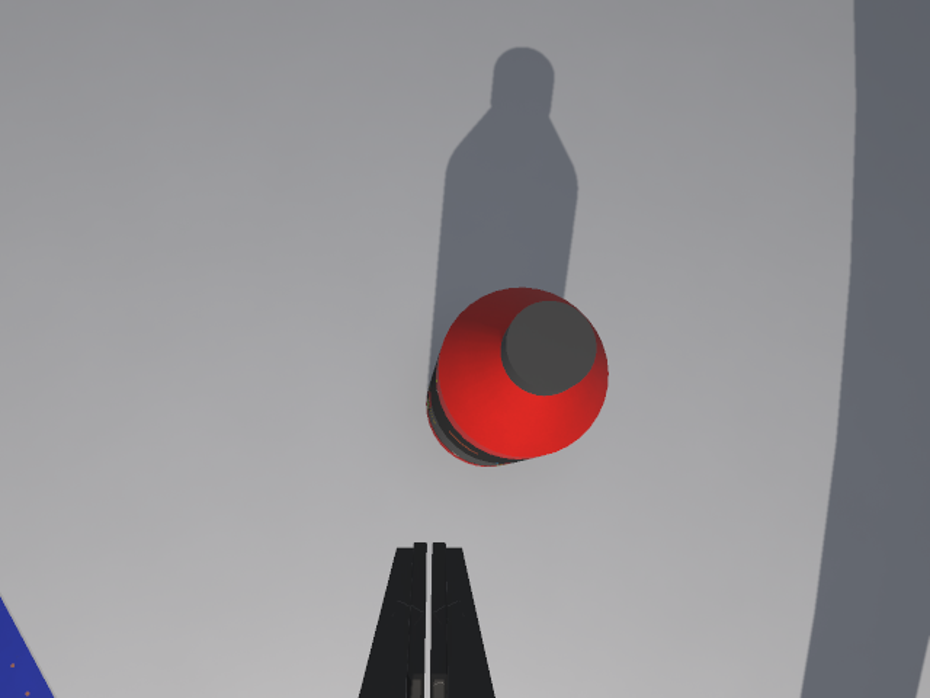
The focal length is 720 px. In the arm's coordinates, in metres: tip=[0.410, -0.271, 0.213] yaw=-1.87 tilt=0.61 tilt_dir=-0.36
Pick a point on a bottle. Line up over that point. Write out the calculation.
Bottle: at (497, 386)
Going straight down, the gripper lands at: (406, 518)
Offset right in the picture ≈ 0.029 m
Offset up in the picture ≈ 0.051 m
Picture right, in the arm's axes = (cos(yaw), sin(yaw)) = (cos(-1.87), sin(-1.87)) = (-0.295, -0.956)
Picture up, in the arm's axes = (-sin(yaw), cos(yaw)) = (0.956, -0.295)
Move = offset right × picture right + offset up × picture up = 0.029 × (-0.295, -0.956) + 0.051 × (0.956, -0.295) = (0.040, -0.043) m
Goal = tip + move = (0.410, -0.271) + (0.040, -0.043) = (0.450, -0.314) m
Length of the move = √(0.040² + (-0.043)²) = 0.059 m
Lined up before moving (within 0.02 m)? 0.059 ≥ 0.02, so no
